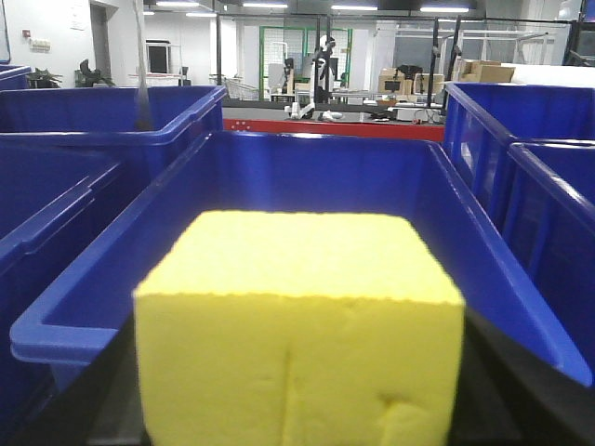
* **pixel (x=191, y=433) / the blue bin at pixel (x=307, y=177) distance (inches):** 25.3
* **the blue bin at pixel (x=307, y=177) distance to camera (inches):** 28.2
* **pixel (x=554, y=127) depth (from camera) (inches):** 40.3
